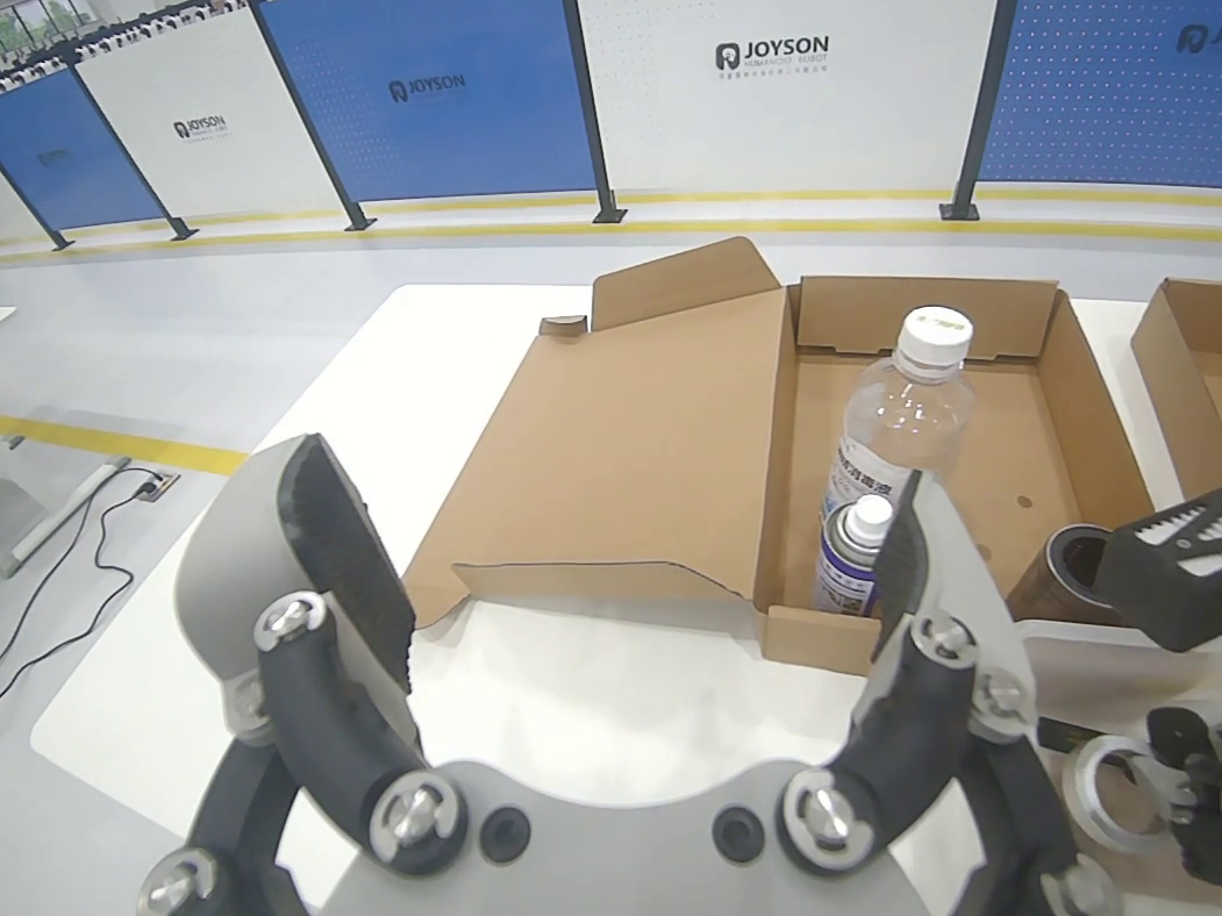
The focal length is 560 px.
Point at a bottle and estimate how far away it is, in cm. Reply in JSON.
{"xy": [908, 410], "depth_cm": 27.3}
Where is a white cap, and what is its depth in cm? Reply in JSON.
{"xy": [935, 334], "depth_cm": 25.1}
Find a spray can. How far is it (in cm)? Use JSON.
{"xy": [851, 534], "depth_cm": 27.8}
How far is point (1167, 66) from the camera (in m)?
1.64
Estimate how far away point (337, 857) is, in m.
0.30
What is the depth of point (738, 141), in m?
2.23
